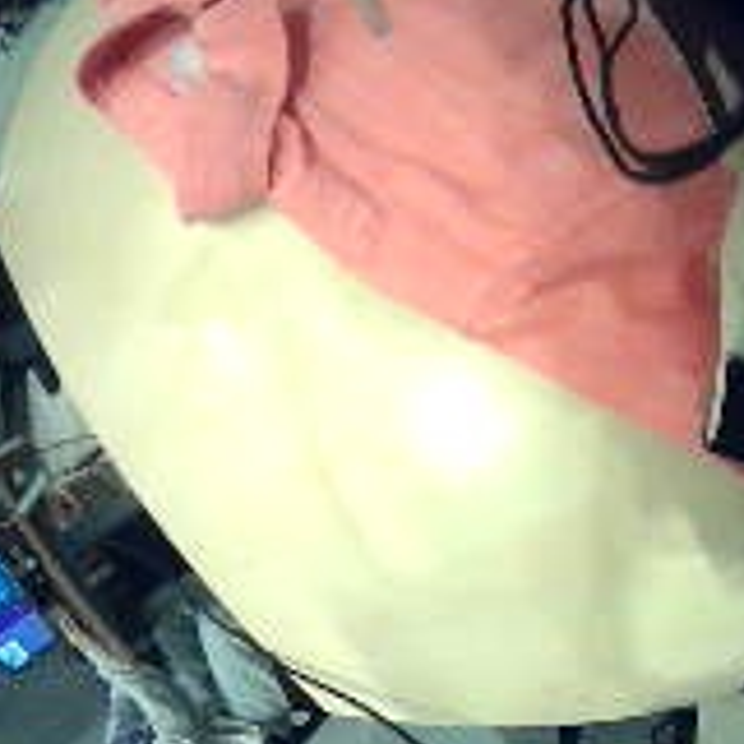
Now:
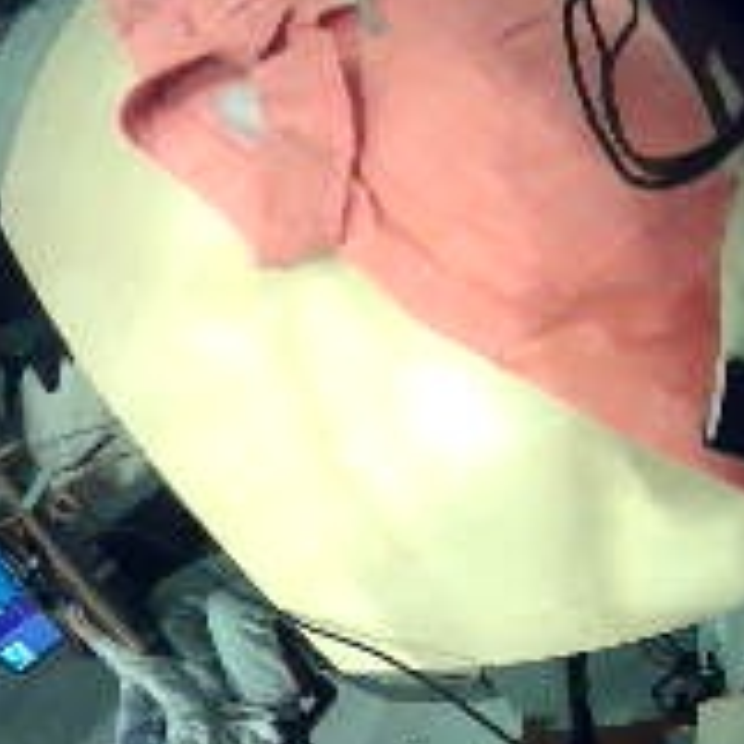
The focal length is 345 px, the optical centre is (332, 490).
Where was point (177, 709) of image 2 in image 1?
[164, 722]
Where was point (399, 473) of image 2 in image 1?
[382, 534]
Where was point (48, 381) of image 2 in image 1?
[49, 383]
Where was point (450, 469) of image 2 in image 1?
[440, 535]
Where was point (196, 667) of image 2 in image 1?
[186, 678]
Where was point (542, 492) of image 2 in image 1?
[546, 568]
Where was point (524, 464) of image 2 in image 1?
[527, 537]
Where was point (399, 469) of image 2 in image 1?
[382, 529]
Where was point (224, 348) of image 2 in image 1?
[192, 380]
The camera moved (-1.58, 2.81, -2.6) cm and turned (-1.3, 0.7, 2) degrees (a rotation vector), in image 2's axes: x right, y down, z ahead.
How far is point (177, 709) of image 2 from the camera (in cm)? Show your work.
Same point in image 1: (164, 722)
Lens distortion: too large to triangulate
Depth by eye ≈ 82.8 cm
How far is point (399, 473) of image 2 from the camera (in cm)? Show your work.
Same point in image 1: (382, 534)
Lens distortion: small
With the camera's turn undone = (382, 534) rotated by (1.3, -0.7, -2) degrees = (379, 524)
Parallax in y = 524 − 473 = 51 px
Pixels from centre = 524 − 490 = 34 px
Depth = (focal length × move down − pixels from centre × move ahead) ÷ parallax = (345 × 2.81 − 34 × (-2.6)) ÷ 51 = (969.45 − (-88.4)) ÷ 51 = 1057.85 ÷ 51 = 20.7 cm
